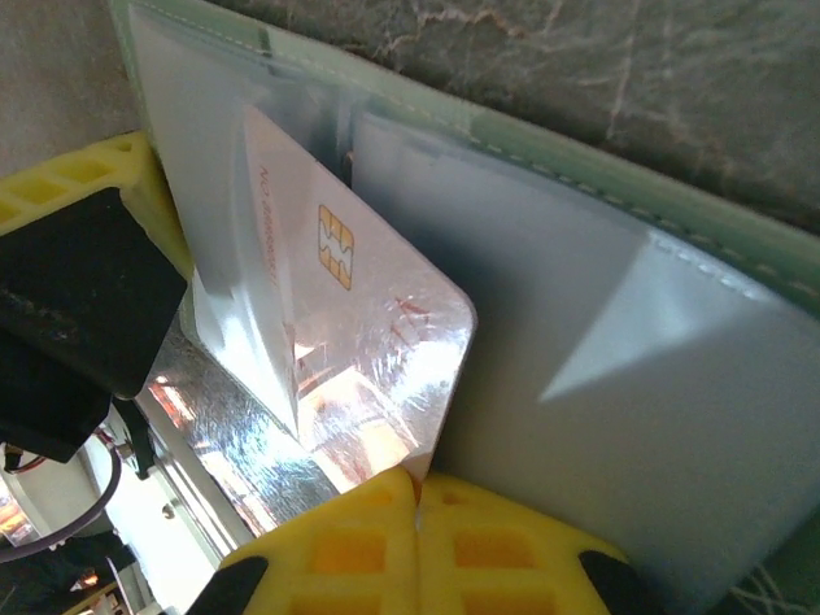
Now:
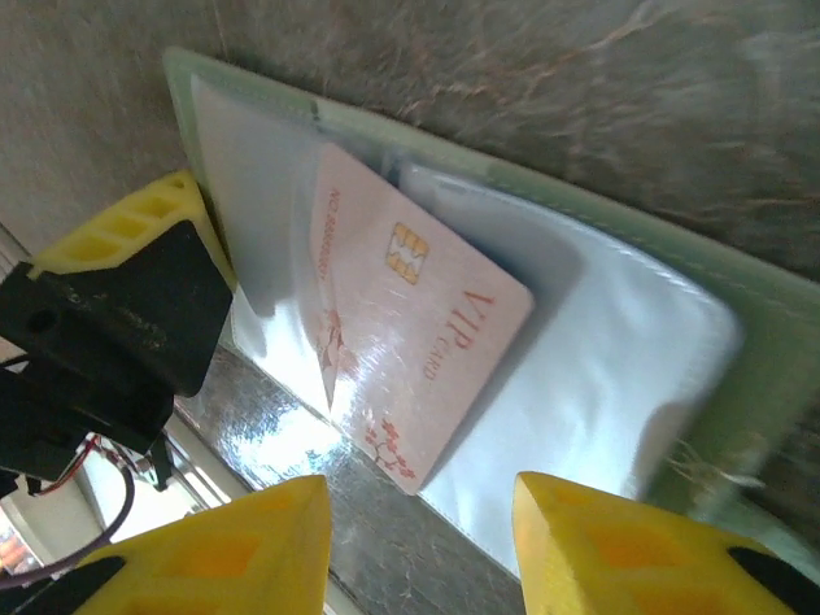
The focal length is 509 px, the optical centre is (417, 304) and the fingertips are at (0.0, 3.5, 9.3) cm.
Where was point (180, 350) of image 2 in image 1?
[103, 344]
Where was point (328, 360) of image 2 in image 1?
[286, 365]
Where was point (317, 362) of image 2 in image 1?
[270, 365]
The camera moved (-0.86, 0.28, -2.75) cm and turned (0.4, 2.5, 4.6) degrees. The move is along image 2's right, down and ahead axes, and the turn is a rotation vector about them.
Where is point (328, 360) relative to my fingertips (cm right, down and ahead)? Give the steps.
In image 1: (286, 365)
Lens distortion: small
With the camera's turn undone = (286, 365) rotated by (-0.4, -2.5, -4.6) degrees = (267, 381)
Disparity in x = 267 - 328 = -61 px
Pixels from centre = 267 - 417 = -150 px
Depth = (focal length * move right - pixels from centre * move ahead) / disparity = (509 * (-0.86) - (-150) * (-2.75)) / (-61) = (-437.74 - 412.5) / (-61) = -850.24 / (-61) = 13.9 cm
Right of the camera = (x - centre x) * depth / focal length = (328 - 417) * 13.9 / 509 = -2.4 cm
Down from the camera = (y - centre y) * depth / focal length = (360 - 304) * 13.9 / 509 = 1.5 cm
From the fingertips = (right, down, depth) - fingertips = (-2.4, 1.5, 13.9) - (0.0, 3.5, 9.3) = (-2.4, -2.0, 4.6) cm
Is that point where the fingertips would close? no
